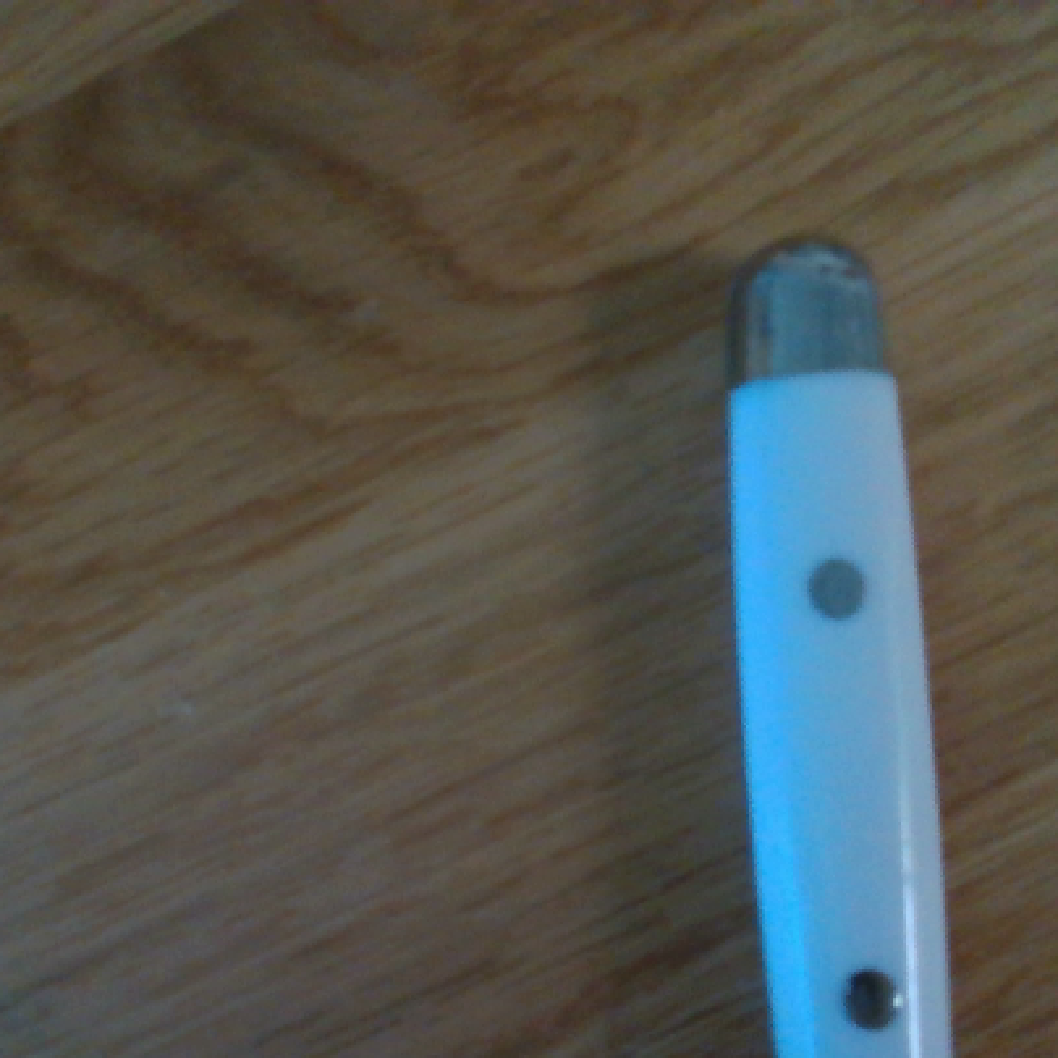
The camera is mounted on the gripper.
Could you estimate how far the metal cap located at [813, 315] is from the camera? 143 millimeters
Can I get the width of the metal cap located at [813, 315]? 12 millimeters
